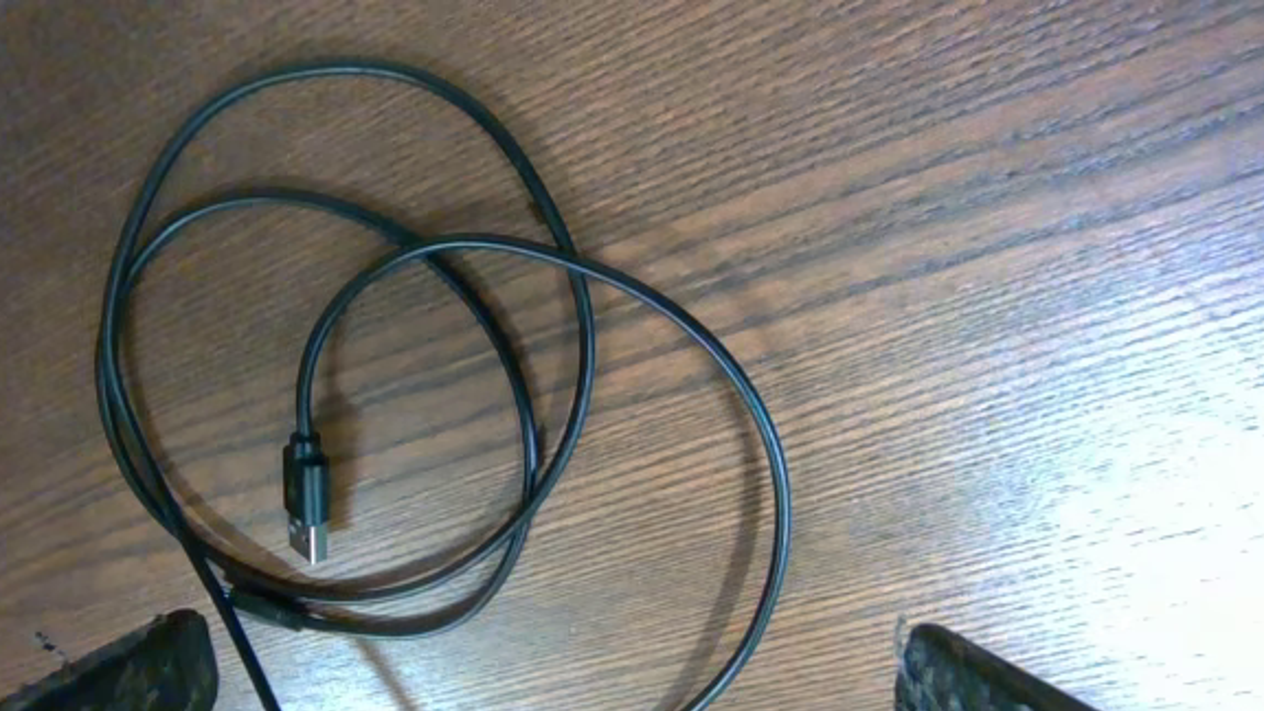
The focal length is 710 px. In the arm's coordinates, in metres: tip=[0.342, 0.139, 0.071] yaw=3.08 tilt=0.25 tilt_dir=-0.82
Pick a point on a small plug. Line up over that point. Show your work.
Small plug: pixel (301, 459)
Spot straight below the gripper: (624, 455)
Error right in the picture ≈ -0.081 m
Error up in the picture ≈ -0.004 m
Picture right, in the arm's axes = (cos(yaw), sin(yaw)) = (cos(3.08), sin(3.08)) = (-0.998, 0.062)
Picture up, in the arm's axes = (-sin(yaw), cos(yaw)) = (-0.062, -0.998)
Move = error right × picture right + error up × picture up = -0.081 × (-0.998, 0.062) + (-0.004) × (-0.062, -0.998) = (0.081, -0.001) m
Goal = tip + move = (0.342, 0.139) + (0.081, -0.001) = (0.423, 0.138) m
Distance to move = √(0.081² + (-0.001)²) = 0.081 m
Lined up before the move (within 0.02 m)? 0.081 ≥ 0.02, so no
